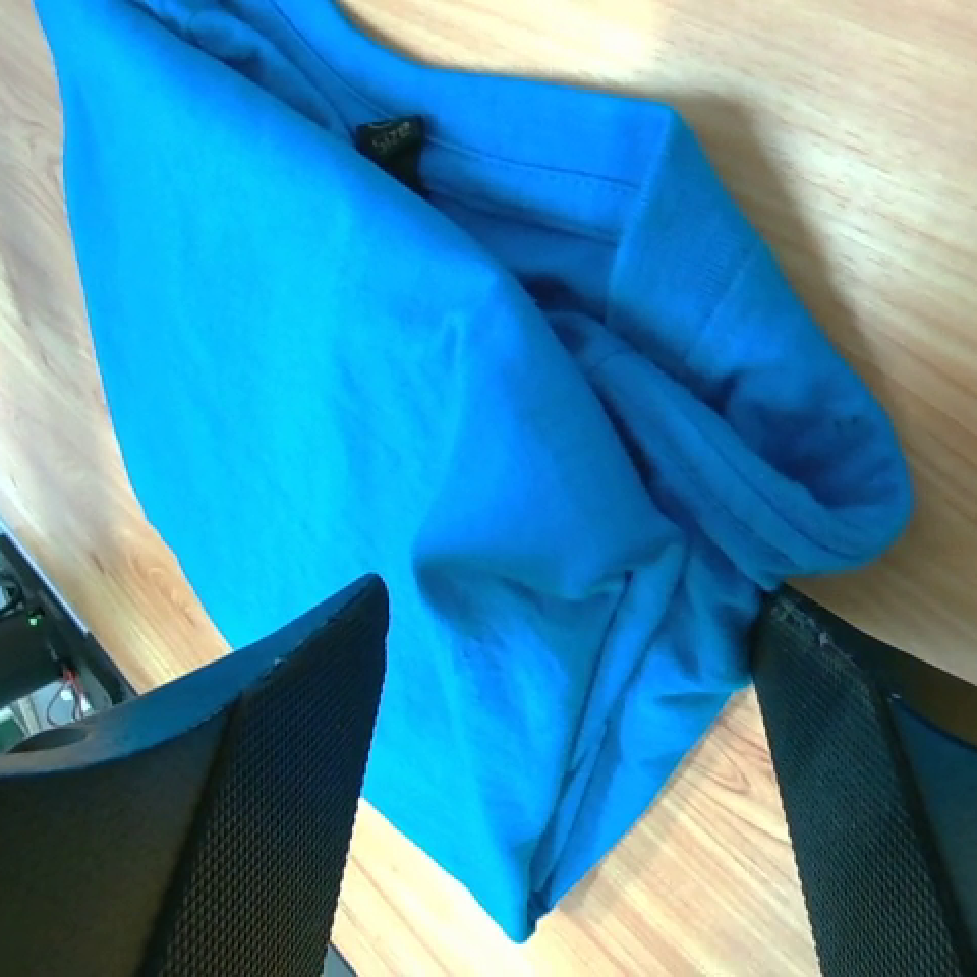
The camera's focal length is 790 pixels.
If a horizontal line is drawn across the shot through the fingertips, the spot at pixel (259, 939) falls below it.
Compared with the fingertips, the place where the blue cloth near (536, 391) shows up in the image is higher.
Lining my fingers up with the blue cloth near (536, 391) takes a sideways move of 0.5 centimetres to the left.
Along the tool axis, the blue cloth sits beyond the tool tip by 1.2 centimetres.
